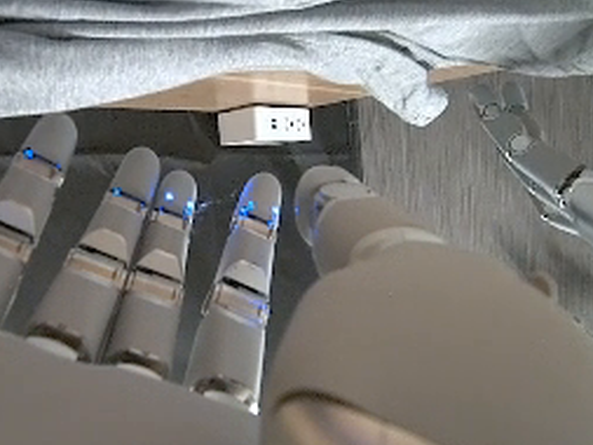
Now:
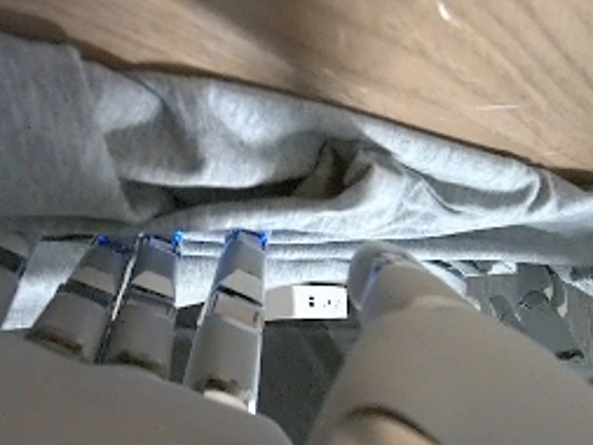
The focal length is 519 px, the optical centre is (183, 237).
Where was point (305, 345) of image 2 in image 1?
[270, 170]
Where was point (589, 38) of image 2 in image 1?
out of view
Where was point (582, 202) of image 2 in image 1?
out of view
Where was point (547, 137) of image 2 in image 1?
out of view
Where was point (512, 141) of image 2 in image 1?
out of view
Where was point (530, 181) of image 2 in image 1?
out of view
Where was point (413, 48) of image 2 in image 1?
out of view
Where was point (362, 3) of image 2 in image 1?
out of view
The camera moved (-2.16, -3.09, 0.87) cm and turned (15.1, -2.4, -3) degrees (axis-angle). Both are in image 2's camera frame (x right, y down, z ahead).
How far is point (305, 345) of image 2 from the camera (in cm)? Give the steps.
Same point in image 1: (270, 170)
Lens distortion: small, but non-square pixels can throw off triangulation
Depth by eye ≈ 82.6 cm
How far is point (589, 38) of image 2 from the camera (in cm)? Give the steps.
Same point in image 1: out of view, so can't triangulate
Depth by eye ≈ 12.2 cm
